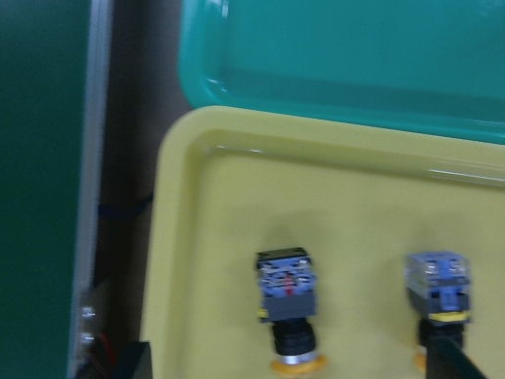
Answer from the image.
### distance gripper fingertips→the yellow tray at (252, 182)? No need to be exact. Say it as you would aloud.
six inches

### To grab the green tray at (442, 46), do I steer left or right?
right

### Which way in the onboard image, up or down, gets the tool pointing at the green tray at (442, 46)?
up

